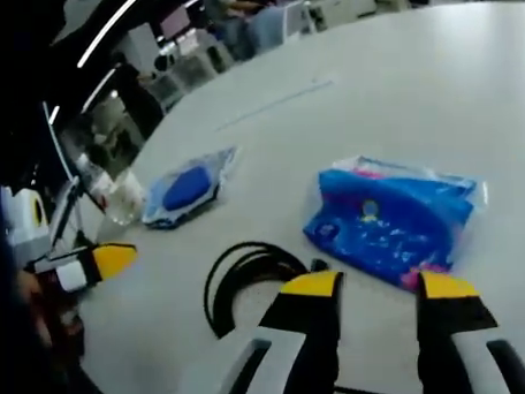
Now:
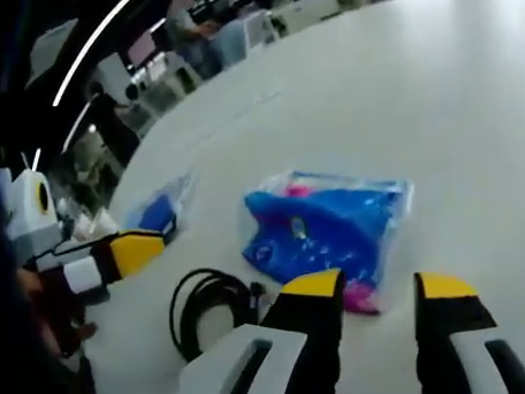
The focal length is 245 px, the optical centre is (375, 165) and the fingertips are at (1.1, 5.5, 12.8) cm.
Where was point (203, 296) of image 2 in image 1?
[245, 271]
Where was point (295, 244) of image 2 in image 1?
[364, 225]
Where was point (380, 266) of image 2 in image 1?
[453, 250]
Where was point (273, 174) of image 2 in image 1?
[340, 157]
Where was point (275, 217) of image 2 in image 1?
[344, 197]
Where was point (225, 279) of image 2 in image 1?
[278, 254]
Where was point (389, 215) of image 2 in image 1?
[471, 205]
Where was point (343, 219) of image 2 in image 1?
[423, 205]
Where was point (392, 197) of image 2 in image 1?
[462, 191]
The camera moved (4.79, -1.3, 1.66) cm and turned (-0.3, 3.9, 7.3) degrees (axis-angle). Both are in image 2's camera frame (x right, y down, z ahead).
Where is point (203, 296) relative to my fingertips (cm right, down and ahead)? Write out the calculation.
Same point in image 1: (245, 271)
Lens distortion: too large to triangulate
Estimated depth ≈ 16.4 cm
Right of the camera ≈ -16.4 cm
Down from the camera ≈ 12.5 cm
From the fingertips = (right, down, depth) - fingertips = (-16.4, 12.5, 16.4) - (1.1, 5.5, 12.8) = (-17.5, 7.0, 3.6) cm
Would closing now pinch that exact spot? no
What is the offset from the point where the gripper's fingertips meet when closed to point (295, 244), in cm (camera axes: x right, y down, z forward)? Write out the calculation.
Same point in image 1: (364, 225)
Lens distortion: too large to triangulate
Estimated depth ≈ 18.1 cm
Right of the camera ≈ -6.4 cm
Down from the camera ≈ 6.3 cm
From the fingertips = (right, down, depth) - fingertips = (-6.4, 6.3, 18.1) - (1.1, 5.5, 12.8) = (-7.5, 0.8, 5.3) cm
Would closing now pinch that exact spot? no
